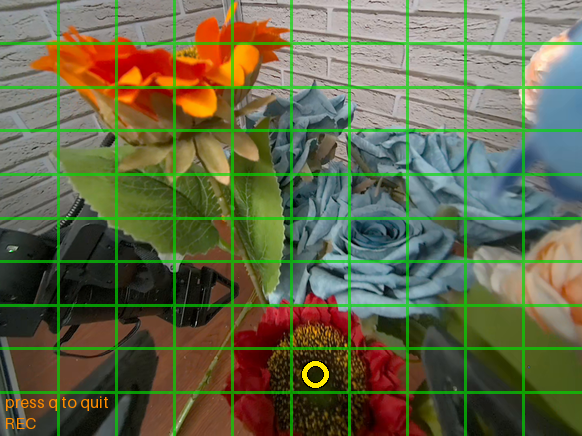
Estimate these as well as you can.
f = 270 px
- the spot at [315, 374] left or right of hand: Right
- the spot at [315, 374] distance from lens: 5 in
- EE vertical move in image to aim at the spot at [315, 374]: Down
